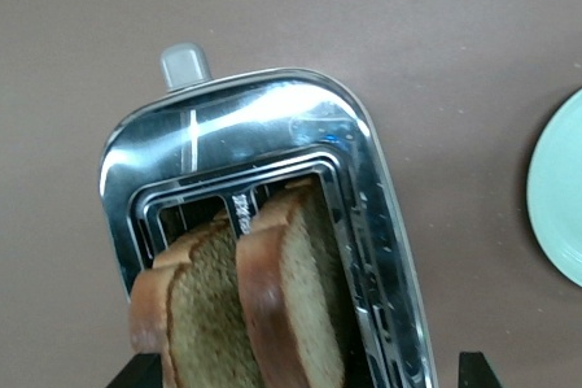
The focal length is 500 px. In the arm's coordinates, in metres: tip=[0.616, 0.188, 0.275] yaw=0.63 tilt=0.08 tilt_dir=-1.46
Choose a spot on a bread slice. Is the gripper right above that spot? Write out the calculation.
Bread slice: at (294, 297)
Where the gripper would land: (334, 247)
Offset right in the image ≈ -0.015 m
Offset up in the image ≈ -0.005 m
Image right, in the arm's axes = (cos(yaw), sin(yaw)) = (cos(0.63), sin(0.63)) = (0.808, 0.589)
Image up, in the arm's axes = (-sin(yaw), cos(yaw)) = (-0.589, 0.808)
Move = offset right × image right + offset up × image up = -0.015 × (0.808, 0.589) + (-0.005) × (-0.589, 0.808) = (-0.009, -0.013) m
Target = tip + move = (0.616, 0.188) + (-0.009, -0.013) = (0.607, 0.175) m
Distance to move = √((-0.009)² + (-0.013)²) = 0.016 m
Lined up (within 0.02 m)? 0.016 < 0.02, so yes
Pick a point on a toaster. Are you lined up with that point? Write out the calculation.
Toaster: at (208, 151)
Where the gripper would land: (334, 247)
Offset right in the image ≈ -0.062 m
Offset up in the image ≈ 0.060 m
Image right, in the arm's axes = (cos(yaw), sin(yaw)) = (cos(0.63), sin(0.63)) = (0.808, 0.589)
Image up, in the arm's axes = (-sin(yaw), cos(yaw)) = (-0.589, 0.808)
Move = offset right × image right + offset up × image up = -0.062 × (0.808, 0.589) + 0.060 × (-0.589, 0.808) = (-0.085, 0.012) m
Target = tip + move = (0.616, 0.188) + (-0.085, 0.012) = (0.531, 0.200) m
Distance to move = √((-0.085)² + 0.012²) = 0.086 m
Lined up (within 0.02 m)? 0.086 ≥ 0.02, so no
